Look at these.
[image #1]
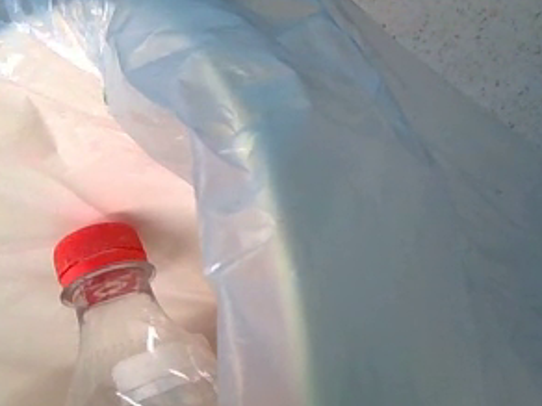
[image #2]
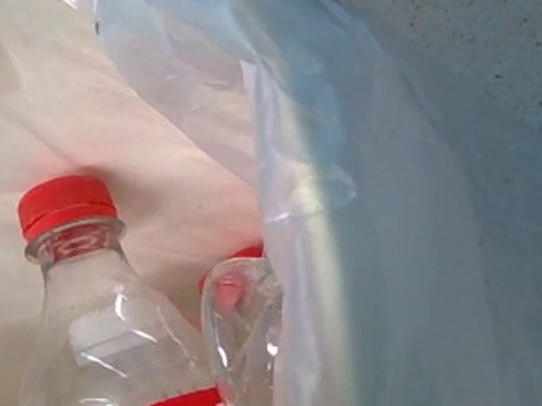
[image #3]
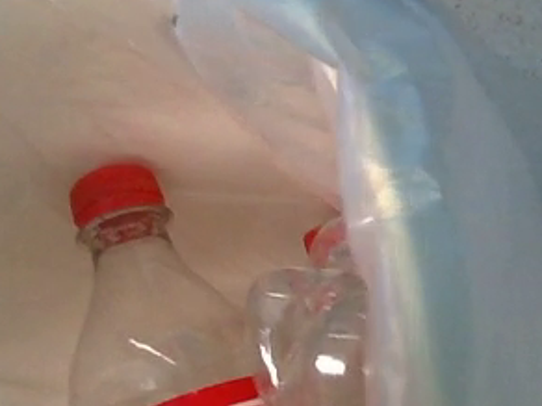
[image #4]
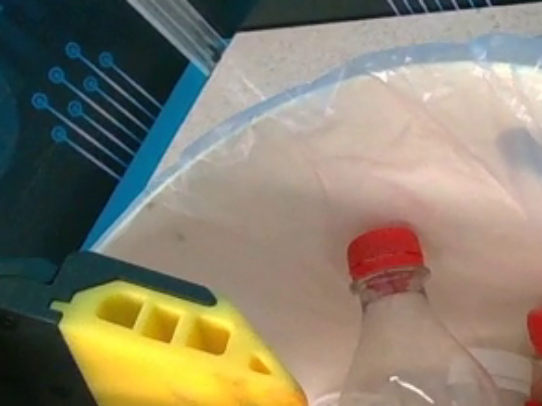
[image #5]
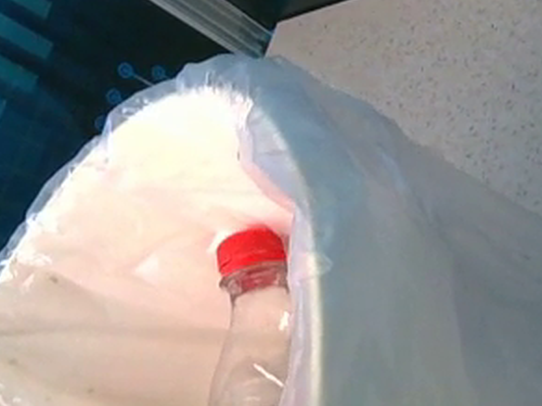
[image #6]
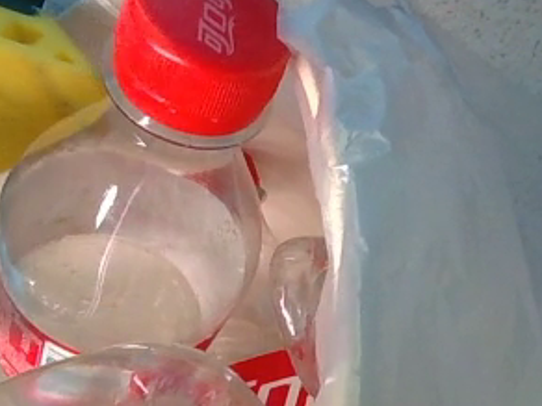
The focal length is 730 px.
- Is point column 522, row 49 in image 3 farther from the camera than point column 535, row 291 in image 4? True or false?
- true
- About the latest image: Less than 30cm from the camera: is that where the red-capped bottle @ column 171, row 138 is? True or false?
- true
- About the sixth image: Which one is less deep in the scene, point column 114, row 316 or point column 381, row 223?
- point column 381, row 223
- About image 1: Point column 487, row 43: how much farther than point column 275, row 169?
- approximately 39.5cm
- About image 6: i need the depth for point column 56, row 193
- approximately 15.1cm
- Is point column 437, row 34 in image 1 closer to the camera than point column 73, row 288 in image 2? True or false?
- false
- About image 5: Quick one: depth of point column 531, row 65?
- approximately 54.8cm
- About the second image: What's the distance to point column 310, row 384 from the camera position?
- approximately 7.6cm
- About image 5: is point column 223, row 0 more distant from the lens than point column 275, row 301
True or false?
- true
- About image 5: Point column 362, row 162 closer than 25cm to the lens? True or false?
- true
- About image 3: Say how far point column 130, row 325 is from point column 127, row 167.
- approximately 5.2cm
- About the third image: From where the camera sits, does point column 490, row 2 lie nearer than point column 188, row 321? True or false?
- false
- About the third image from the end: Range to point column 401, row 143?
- approximately 24.3cm
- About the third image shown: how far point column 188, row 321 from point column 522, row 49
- approximately 31.0cm
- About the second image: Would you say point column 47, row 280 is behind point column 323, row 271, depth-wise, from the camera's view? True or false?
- true
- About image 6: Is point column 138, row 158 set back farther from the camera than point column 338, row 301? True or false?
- true
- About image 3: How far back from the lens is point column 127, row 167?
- approximately 24.4cm
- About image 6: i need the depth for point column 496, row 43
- approximately 50.5cm
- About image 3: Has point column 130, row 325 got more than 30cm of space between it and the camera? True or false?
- false
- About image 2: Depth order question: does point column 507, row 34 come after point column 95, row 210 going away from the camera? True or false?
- true
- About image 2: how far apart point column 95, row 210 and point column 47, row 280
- approximately 2.8cm
